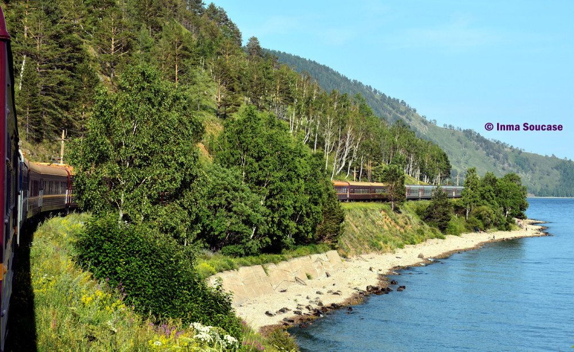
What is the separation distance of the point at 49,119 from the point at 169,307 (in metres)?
44.1

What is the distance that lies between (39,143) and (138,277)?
43429 millimetres

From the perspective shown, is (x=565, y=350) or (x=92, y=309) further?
(x=565, y=350)

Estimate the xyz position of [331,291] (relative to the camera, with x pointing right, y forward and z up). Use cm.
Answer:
(439, 5081, -1138)

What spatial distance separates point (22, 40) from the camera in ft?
202

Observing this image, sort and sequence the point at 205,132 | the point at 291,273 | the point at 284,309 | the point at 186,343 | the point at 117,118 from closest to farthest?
the point at 186,343 < the point at 117,118 < the point at 284,309 < the point at 291,273 < the point at 205,132

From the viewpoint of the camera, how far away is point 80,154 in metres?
30.9

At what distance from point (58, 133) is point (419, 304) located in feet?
148

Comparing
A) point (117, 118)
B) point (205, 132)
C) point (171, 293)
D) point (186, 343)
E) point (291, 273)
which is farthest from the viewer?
point (205, 132)

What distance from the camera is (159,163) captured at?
103 ft

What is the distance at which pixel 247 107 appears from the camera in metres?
50.1

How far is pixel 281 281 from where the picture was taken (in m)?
48.5

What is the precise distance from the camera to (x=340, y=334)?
3816 centimetres

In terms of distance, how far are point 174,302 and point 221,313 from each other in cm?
201

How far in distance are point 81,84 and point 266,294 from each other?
114 ft

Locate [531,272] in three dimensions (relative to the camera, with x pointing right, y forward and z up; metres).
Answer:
(33.70, 70.94, -13.28)

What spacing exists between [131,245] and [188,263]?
4116mm

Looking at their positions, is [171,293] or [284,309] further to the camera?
[284,309]

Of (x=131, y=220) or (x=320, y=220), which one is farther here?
(x=320, y=220)

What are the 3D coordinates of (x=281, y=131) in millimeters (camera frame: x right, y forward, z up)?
(-569, 53812, 4616)

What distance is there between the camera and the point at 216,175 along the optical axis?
145 feet

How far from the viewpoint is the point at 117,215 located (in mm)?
29562

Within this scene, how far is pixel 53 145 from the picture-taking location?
59719 millimetres
